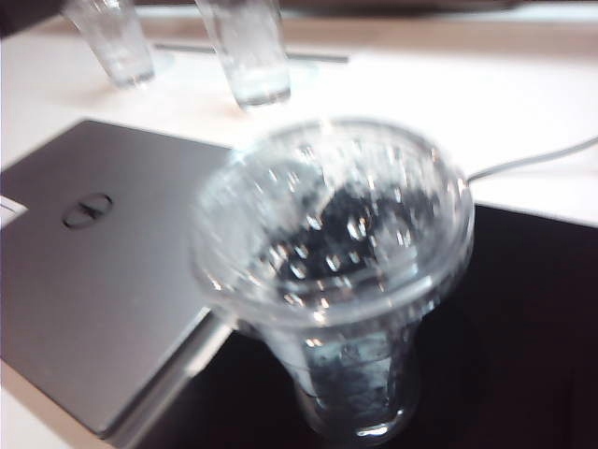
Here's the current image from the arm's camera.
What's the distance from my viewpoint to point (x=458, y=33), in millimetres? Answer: about 526 mm
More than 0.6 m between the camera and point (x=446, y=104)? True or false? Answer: false
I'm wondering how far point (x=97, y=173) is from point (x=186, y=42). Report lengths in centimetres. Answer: about 38.9 cm
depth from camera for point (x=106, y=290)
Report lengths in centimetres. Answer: about 28.2 cm
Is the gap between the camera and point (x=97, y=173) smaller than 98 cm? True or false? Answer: true
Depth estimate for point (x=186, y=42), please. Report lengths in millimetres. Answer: about 695 mm
